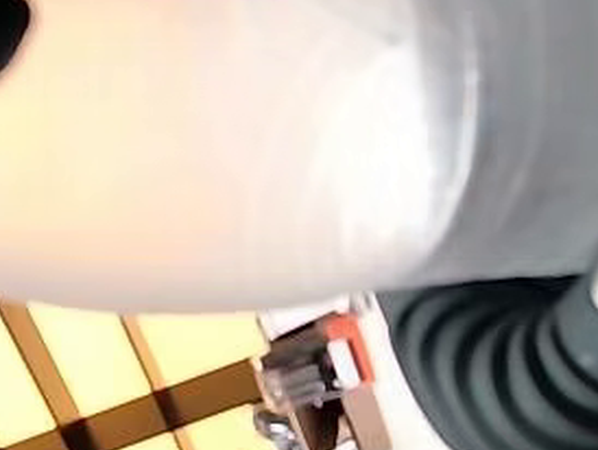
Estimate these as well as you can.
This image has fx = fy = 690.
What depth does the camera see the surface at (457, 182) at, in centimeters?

12.8 cm

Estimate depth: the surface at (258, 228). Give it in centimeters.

11.9 cm

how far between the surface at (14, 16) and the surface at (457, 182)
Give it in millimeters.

87 mm

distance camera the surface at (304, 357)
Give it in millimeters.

816 mm

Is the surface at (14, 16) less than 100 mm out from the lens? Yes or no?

Yes

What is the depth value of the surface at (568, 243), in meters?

0.160 m

